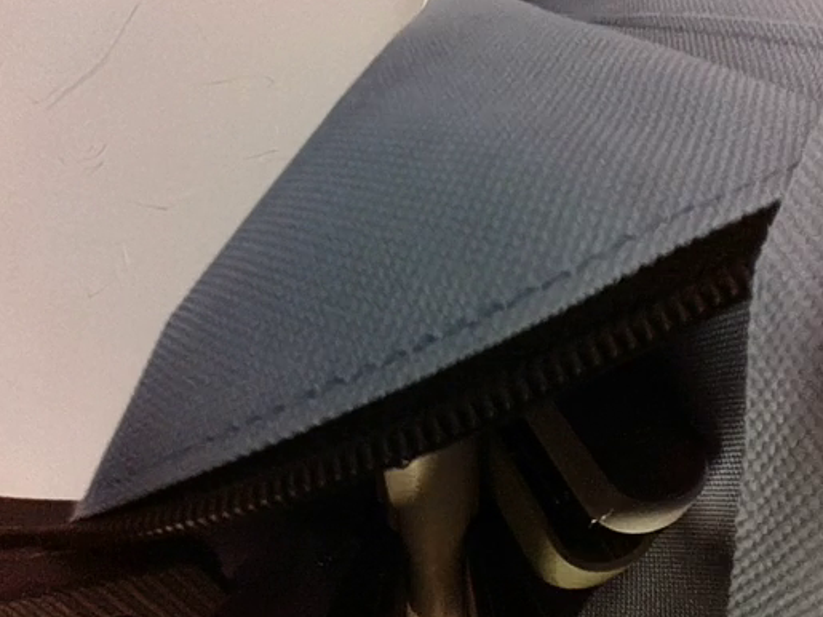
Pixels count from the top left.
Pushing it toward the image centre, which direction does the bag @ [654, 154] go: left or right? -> left
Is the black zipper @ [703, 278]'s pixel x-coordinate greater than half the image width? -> yes
